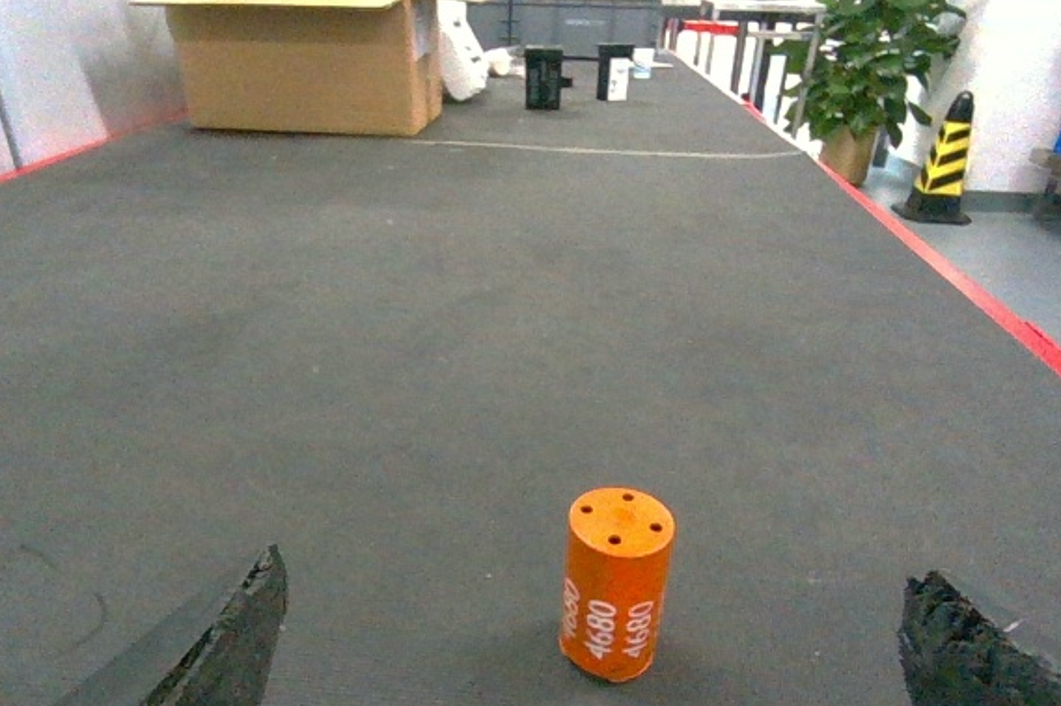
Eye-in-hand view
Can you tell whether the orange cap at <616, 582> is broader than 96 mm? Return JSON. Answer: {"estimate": false}
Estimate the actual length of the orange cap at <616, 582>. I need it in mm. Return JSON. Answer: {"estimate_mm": 89}
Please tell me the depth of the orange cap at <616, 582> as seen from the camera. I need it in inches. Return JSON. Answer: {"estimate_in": 12.1}
